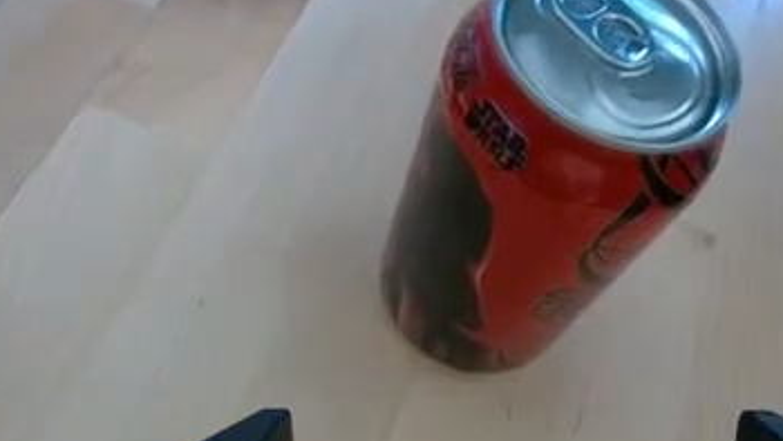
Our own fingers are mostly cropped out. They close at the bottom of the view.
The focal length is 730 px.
Prompt: how much left or right till im lined up with the can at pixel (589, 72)
(Unit: cm) Round it.
Response: Right: 2 centimeters.

Prompt: Say the depth of the can.
a: 15 centimeters
b: 25 centimeters
Response: a

Prompt: Compute the up-down displacement of the can from the gripper's pointing axis in the end effector's frame.
a: down: 5 centimeters
b: up: 5 centimeters
Response: b

